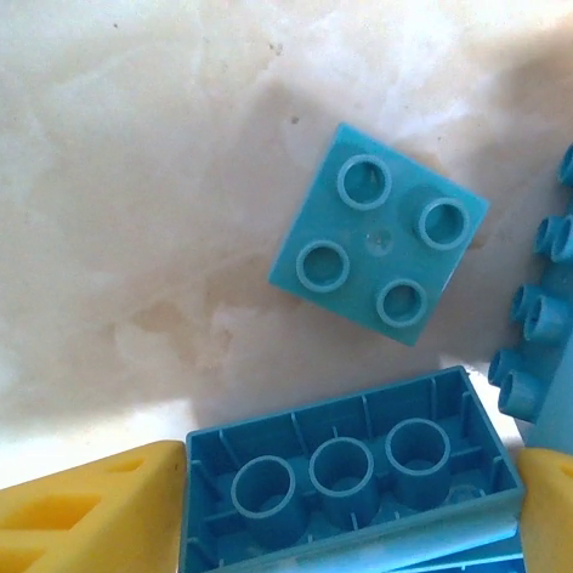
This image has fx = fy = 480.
Picture the camera frozen in place: which way must the blue lego at pixel (x=383, y=231) move to reach the horizontal centre of the image? -> Left.
Is the blue lego at pixel (x=383, y=231) thinner than 5.4 cm across? -> Yes.
Answer up or down. In the frame, which way is the blue lego at pixel (x=383, y=231) from the blue brick at pixel (x=350, y=522)? -> Up.
